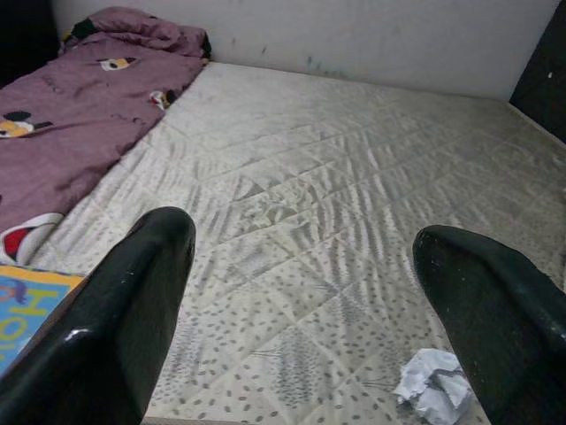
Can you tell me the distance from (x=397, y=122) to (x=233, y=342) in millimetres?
909

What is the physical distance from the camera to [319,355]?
0.46 m

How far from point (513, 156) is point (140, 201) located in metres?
1.02

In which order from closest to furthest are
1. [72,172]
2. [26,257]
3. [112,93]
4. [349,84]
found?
[26,257] → [72,172] → [112,93] → [349,84]

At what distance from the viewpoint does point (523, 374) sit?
6.3cm

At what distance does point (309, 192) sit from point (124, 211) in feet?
1.18

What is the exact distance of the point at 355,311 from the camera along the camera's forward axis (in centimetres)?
52.7

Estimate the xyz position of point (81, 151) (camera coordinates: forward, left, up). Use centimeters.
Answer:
(74.5, 42.3, 12.6)

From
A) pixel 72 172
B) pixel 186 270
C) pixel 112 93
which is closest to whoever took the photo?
pixel 186 270

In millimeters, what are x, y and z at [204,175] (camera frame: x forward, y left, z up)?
(764, 171, 78)

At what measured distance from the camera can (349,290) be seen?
0.56 metres

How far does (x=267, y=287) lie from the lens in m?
0.55

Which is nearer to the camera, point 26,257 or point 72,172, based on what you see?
point 26,257

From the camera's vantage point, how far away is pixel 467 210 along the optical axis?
0.78m

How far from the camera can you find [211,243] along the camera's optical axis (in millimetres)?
607

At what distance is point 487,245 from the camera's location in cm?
7.9

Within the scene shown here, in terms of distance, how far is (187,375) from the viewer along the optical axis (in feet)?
1.40

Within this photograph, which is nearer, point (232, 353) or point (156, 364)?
point (156, 364)

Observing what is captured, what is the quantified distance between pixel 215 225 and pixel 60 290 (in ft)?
0.83

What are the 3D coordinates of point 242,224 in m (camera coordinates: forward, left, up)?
(0.654, 0.078, -0.021)

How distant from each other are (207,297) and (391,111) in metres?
0.96

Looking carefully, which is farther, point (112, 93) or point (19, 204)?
point (112, 93)

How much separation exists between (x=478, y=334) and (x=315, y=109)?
111.4 cm
